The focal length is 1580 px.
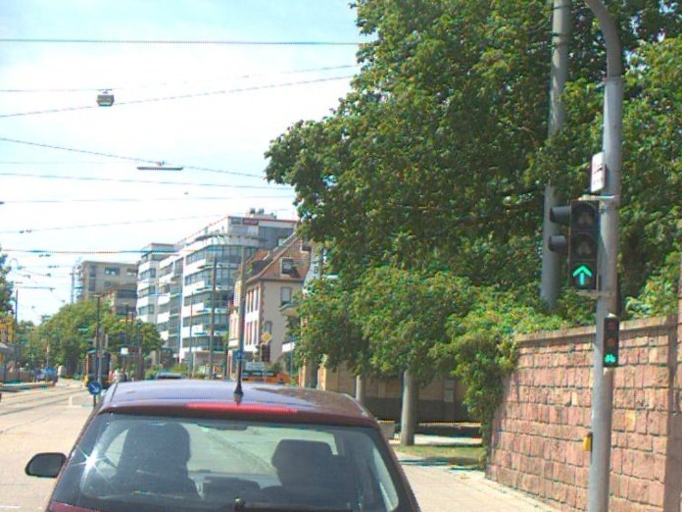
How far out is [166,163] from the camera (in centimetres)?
5851

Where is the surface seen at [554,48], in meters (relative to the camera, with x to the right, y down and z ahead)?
(3.33, -3.09, 25.49)

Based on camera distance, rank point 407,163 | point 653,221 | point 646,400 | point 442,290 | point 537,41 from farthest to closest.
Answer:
point 442,290
point 537,41
point 407,163
point 653,221
point 646,400

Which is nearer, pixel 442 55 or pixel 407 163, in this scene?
pixel 442 55

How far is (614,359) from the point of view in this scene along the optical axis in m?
14.9

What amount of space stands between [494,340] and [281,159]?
769 cm

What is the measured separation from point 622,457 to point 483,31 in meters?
9.17

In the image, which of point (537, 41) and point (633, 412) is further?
point (537, 41)

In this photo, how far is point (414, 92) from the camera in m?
24.7

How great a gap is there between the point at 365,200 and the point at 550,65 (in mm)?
3706

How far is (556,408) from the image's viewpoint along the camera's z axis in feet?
65.3

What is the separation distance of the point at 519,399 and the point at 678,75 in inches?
182

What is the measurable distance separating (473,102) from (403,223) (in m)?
5.49

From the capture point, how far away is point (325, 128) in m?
27.2

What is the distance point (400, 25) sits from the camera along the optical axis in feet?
82.0

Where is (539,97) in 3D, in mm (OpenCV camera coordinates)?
(3364, -2548, 27542)

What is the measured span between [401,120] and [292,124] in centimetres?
347

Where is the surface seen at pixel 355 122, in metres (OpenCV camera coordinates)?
(0.23, -2.15, 27.06)

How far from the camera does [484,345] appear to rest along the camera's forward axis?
22820 mm

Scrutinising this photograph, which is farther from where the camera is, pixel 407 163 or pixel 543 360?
pixel 407 163

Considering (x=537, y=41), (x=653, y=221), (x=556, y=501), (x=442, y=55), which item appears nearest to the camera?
(x=556, y=501)

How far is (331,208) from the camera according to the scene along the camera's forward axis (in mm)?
30032

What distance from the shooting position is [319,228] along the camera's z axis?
30.0 metres
